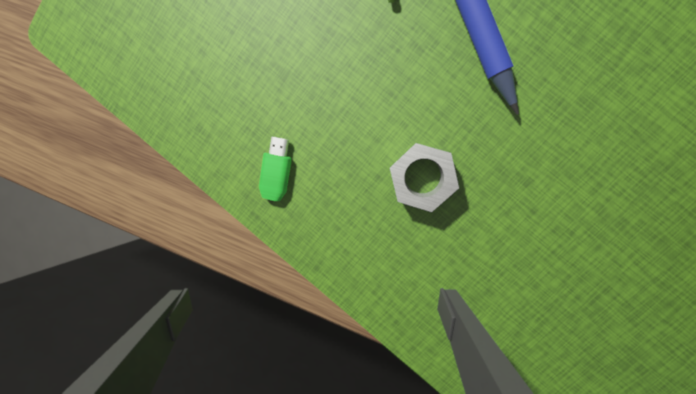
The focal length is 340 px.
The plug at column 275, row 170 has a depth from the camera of 20 cm.
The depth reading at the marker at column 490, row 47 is 17 cm.
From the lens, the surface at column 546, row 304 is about 19 cm away.
